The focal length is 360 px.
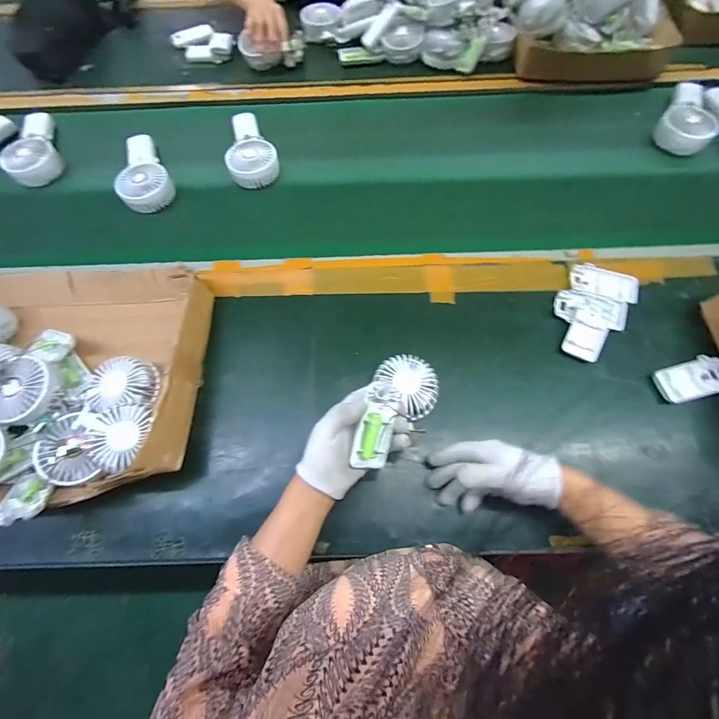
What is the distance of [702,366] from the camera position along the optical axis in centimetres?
50.1

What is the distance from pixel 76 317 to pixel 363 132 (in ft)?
2.19

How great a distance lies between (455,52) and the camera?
73.2cm

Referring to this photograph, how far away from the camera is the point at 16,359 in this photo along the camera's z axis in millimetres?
474

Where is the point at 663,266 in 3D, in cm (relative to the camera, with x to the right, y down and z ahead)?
(47.0, -14.4, 55.4)

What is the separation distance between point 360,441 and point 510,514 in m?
0.23

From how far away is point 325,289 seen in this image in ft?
1.86

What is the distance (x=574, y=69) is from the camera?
704 mm

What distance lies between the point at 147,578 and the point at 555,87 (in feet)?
5.70

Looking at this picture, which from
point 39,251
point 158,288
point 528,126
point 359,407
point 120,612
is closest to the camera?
point 359,407

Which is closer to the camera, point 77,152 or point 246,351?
point 246,351

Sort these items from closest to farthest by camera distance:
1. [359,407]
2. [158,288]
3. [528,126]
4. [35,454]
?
[359,407] < [35,454] < [158,288] < [528,126]

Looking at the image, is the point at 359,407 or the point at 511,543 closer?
the point at 359,407

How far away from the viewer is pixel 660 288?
0.55 metres

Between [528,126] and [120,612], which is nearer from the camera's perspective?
[528,126]

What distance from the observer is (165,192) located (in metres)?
0.63

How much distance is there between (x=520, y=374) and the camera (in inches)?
20.03

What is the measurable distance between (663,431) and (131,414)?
68.8 cm

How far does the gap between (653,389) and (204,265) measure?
0.69 metres

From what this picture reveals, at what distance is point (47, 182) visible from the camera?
0.68 meters

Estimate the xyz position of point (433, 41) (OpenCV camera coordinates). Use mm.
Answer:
(152, -653, 735)

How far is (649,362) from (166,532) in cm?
68.9

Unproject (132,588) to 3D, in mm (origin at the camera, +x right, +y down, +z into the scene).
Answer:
(-730, 739, 1156)
